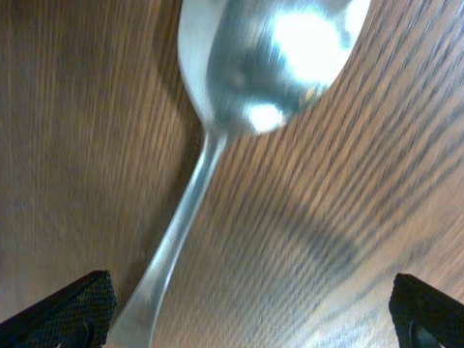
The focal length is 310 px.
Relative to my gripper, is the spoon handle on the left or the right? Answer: Left for the spoon handle.
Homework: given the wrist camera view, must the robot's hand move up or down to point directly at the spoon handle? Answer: Down in the wrist-cam view.
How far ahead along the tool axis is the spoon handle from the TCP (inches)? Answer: Estimated 1.2 inches.
